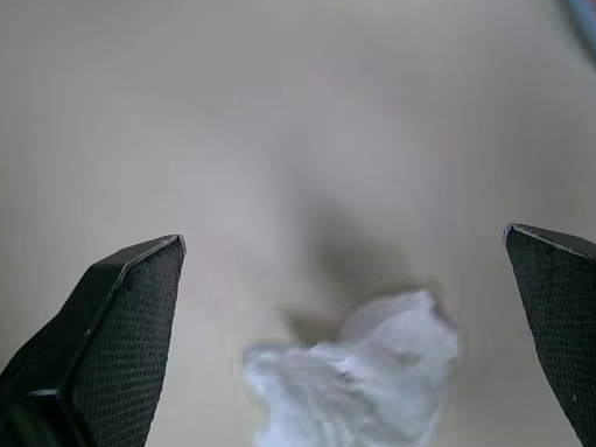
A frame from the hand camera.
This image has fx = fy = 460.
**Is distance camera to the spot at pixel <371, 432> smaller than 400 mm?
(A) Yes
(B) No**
(A) Yes

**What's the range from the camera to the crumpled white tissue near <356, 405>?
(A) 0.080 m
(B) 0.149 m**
(B) 0.149 m

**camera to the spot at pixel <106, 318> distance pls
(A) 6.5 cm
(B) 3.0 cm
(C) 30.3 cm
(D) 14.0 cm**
(A) 6.5 cm

